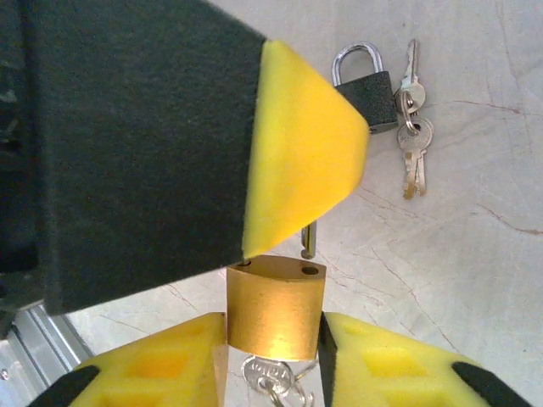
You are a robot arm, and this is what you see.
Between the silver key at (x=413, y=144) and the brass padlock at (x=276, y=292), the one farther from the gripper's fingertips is the silver key.
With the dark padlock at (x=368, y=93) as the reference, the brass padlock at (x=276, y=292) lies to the left in the picture.
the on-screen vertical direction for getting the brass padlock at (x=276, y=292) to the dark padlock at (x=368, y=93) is up
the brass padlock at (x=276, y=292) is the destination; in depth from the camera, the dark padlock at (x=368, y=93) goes closer
